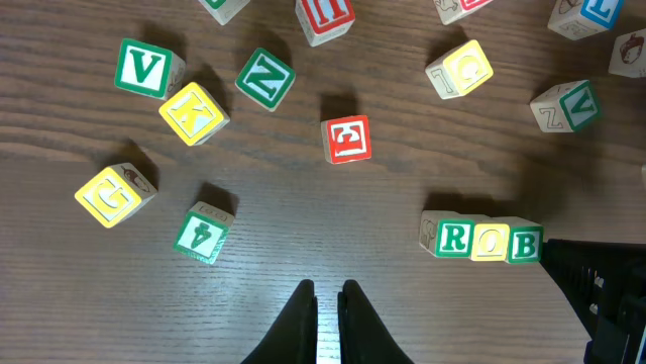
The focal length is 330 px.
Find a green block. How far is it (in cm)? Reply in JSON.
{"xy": [205, 235], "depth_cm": 22.2}
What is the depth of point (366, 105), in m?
0.256
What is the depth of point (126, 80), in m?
0.201
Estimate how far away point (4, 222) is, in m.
0.230
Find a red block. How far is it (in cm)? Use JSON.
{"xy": [346, 139], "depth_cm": 22.7}
